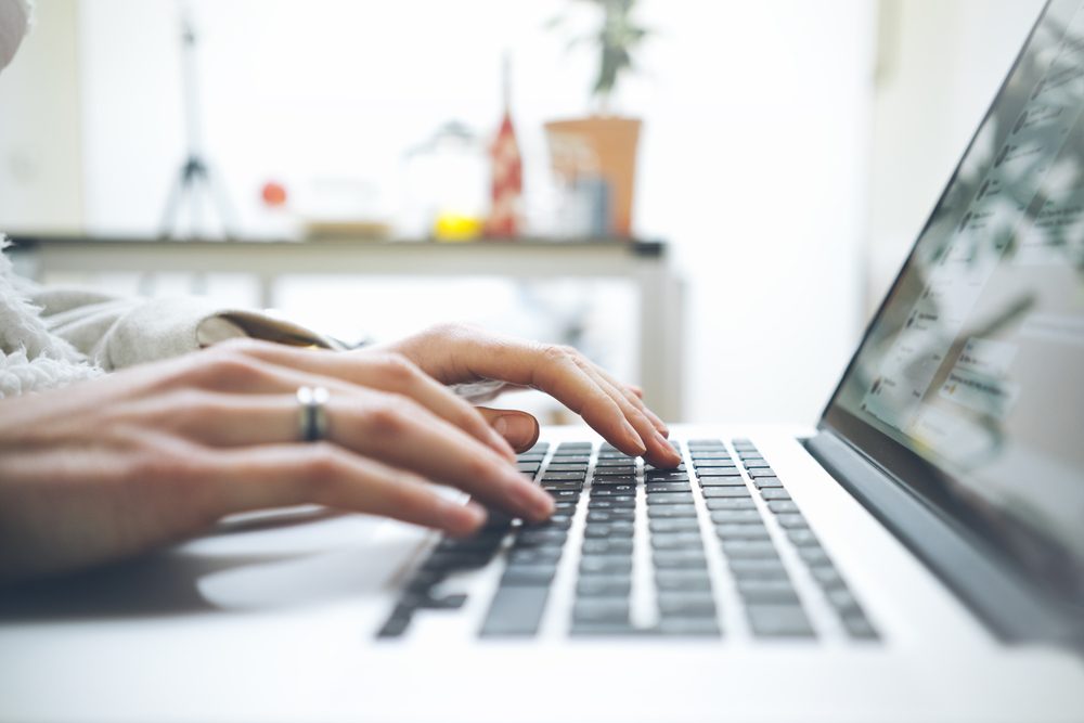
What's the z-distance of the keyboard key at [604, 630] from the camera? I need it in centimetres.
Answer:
22.2
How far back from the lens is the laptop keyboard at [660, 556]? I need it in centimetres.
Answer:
24.5
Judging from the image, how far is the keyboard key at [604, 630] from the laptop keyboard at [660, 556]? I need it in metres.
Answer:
0.030
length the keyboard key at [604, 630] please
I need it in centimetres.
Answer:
1.7
